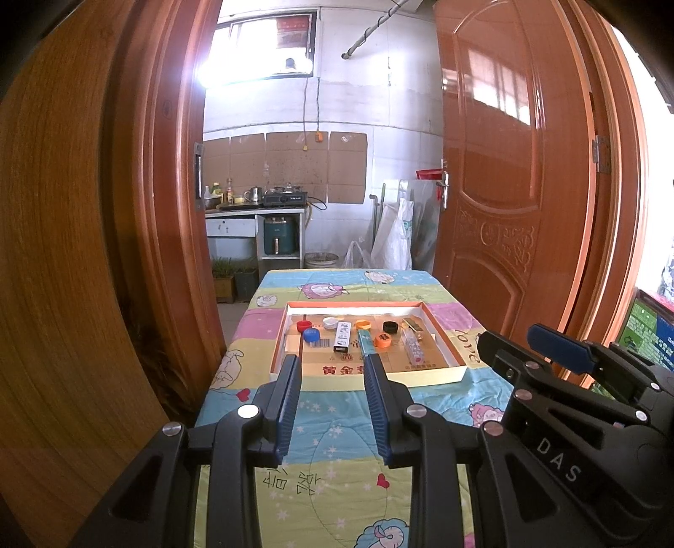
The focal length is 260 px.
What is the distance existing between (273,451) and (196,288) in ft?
1.065

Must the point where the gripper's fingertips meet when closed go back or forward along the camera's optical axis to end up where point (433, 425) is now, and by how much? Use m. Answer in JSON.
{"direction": "back", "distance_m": 0.061}

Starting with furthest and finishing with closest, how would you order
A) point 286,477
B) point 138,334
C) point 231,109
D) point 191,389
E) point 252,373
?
1. point 231,109
2. point 252,373
3. point 191,389
4. point 138,334
5. point 286,477

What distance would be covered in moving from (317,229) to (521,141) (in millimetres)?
1841

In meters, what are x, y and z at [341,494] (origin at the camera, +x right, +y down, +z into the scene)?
(0.007, 0.208, 0.212)

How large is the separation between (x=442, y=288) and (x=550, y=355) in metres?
0.642

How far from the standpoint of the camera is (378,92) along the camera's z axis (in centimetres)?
179.1

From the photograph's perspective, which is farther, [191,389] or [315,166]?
[315,166]

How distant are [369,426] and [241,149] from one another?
7.801ft

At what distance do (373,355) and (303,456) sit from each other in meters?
0.217

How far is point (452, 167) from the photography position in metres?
1.006

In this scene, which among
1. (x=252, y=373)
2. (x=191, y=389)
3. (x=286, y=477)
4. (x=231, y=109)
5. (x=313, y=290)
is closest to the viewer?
(x=286, y=477)

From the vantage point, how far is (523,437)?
60mm

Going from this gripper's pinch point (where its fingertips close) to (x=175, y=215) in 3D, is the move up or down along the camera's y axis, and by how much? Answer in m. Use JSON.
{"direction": "up", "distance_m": 0.133}

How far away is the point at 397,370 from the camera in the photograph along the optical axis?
39.9 centimetres

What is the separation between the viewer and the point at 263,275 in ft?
6.461

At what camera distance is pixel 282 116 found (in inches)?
72.93

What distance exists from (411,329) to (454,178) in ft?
2.961

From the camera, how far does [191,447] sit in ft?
0.203

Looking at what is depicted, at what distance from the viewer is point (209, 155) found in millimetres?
1939

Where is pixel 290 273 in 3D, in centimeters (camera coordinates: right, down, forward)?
(-13.9, -6.7, 80.5)

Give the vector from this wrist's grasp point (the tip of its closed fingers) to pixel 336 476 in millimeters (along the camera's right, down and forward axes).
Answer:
(2, 163, 103)

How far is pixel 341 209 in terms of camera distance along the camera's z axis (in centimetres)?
220.5

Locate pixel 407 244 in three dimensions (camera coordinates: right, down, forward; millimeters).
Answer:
(471, -328, 1617)

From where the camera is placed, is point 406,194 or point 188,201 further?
point 406,194

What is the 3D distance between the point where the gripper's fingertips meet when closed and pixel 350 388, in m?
0.247
